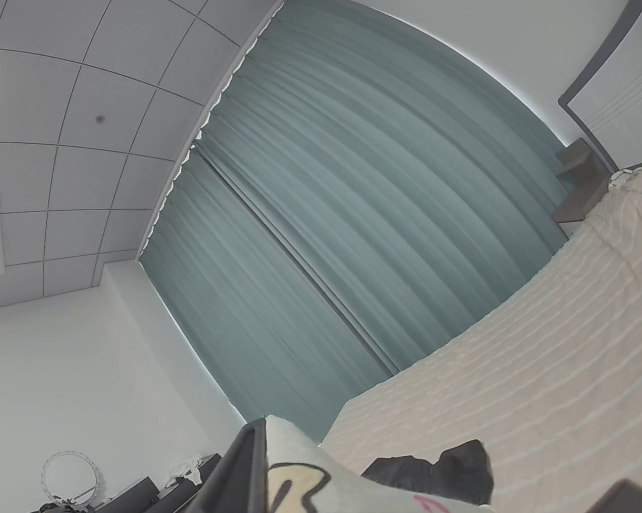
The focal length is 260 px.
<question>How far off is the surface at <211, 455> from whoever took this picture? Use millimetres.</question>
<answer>1794 mm</answer>
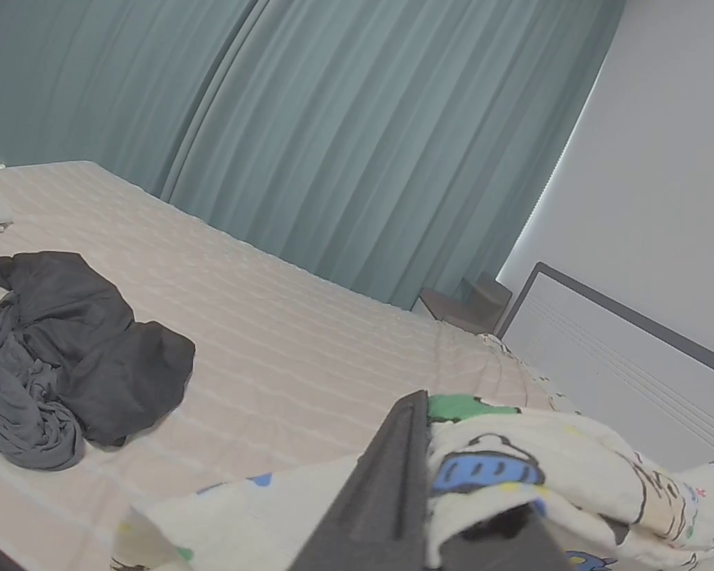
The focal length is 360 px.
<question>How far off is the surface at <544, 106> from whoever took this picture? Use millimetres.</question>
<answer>1581 mm</answer>
